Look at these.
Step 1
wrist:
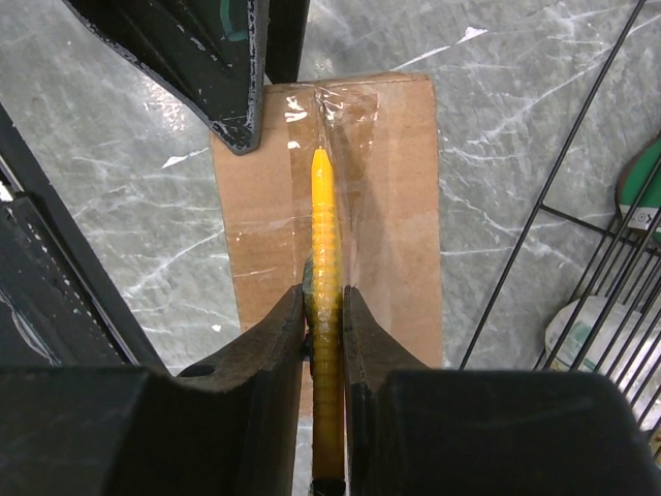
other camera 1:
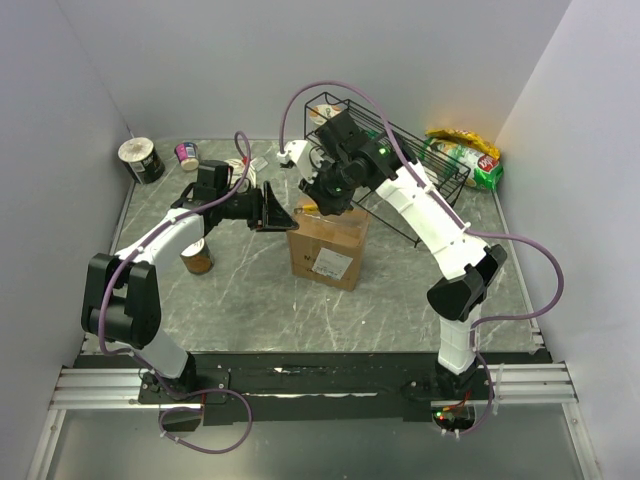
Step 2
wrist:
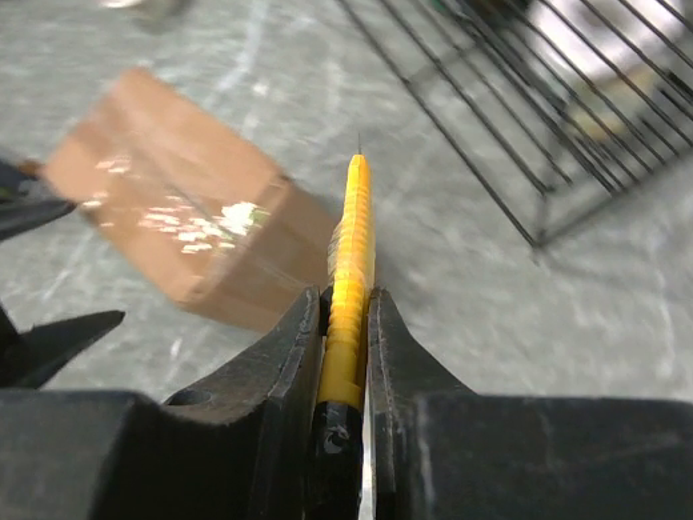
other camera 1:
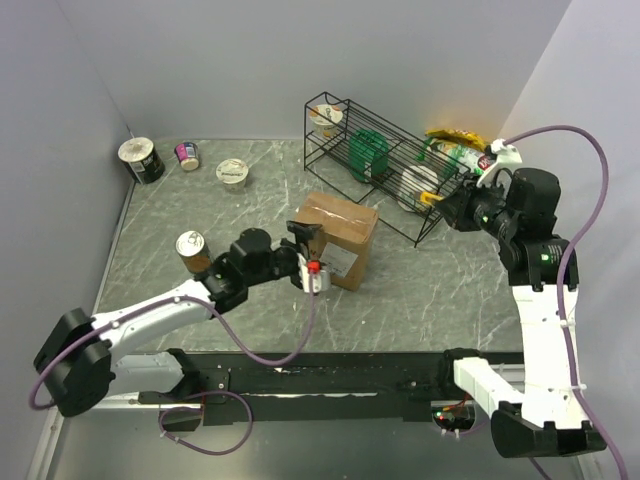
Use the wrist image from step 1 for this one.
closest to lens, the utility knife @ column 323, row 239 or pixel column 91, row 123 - The utility knife @ column 323, row 239
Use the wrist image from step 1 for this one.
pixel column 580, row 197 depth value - 43cm
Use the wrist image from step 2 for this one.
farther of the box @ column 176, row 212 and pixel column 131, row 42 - Pixel column 131, row 42
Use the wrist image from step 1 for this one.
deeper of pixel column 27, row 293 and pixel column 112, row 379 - Pixel column 27, row 293
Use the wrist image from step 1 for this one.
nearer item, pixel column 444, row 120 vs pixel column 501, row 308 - Pixel column 444, row 120
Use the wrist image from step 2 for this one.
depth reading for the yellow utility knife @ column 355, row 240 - 15cm
